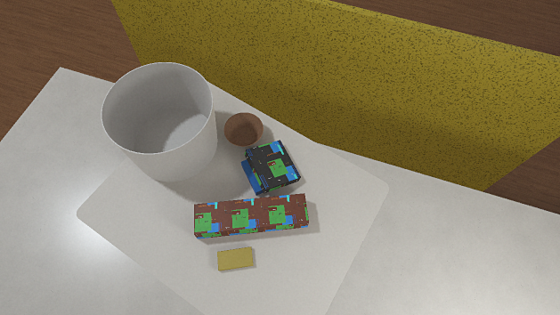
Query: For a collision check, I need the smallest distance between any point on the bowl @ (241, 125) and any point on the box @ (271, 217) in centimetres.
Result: 12.7
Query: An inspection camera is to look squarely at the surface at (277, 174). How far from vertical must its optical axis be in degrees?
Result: 17
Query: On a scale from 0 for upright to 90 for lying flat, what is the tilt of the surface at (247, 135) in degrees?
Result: 90
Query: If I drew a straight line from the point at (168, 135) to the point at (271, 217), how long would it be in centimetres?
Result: 33.9
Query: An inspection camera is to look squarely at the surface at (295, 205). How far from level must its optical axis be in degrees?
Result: 90
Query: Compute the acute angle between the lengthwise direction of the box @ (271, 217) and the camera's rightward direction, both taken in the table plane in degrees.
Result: 6
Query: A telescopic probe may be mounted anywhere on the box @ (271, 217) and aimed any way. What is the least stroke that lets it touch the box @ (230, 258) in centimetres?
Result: 3.0
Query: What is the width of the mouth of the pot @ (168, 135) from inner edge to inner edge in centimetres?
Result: 22.2
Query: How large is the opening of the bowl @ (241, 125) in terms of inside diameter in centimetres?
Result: 9.1
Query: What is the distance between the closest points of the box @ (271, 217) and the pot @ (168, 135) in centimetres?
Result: 7.8
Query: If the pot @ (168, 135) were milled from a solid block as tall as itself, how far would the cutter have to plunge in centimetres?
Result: 17.0
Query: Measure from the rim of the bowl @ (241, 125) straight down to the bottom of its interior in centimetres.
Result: 3.7
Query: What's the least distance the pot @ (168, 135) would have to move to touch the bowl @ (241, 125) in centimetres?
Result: 1.7
